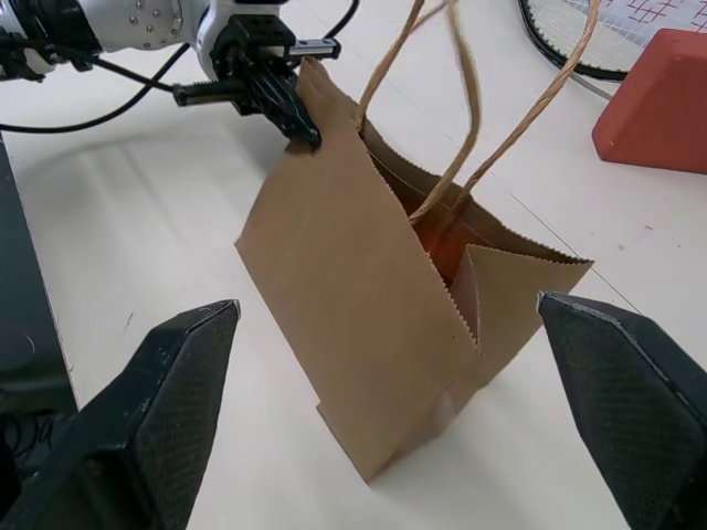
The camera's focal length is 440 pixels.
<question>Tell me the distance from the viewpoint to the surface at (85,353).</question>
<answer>Estimated at 28.2 centimetres.</answer>
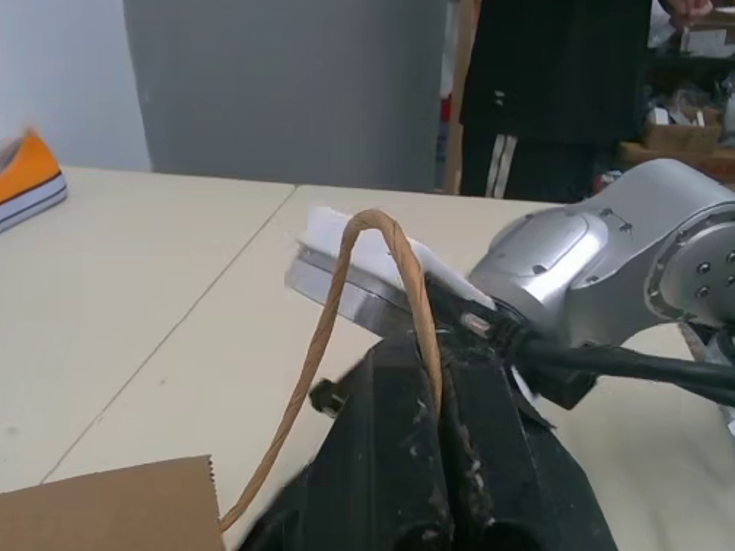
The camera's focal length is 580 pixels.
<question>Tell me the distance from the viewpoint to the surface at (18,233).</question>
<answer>Estimated at 57.6 centimetres.</answer>
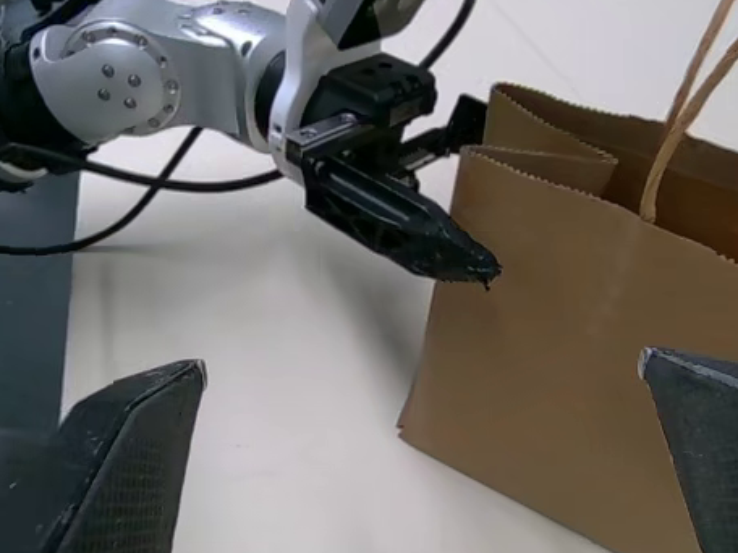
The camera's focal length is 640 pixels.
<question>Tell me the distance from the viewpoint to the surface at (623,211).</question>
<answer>Estimated at 17.6 centimetres.</answer>
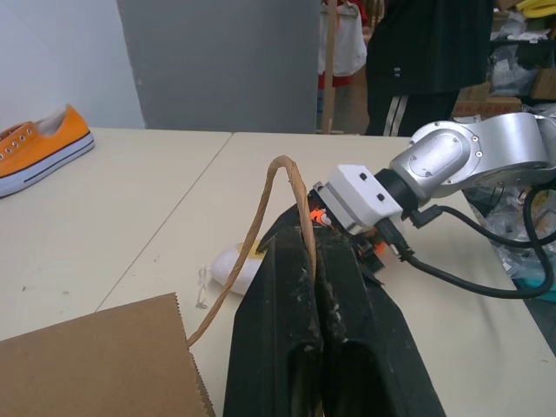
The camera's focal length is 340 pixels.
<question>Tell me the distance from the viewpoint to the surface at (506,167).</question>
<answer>Estimated at 25.2 centimetres.</answer>
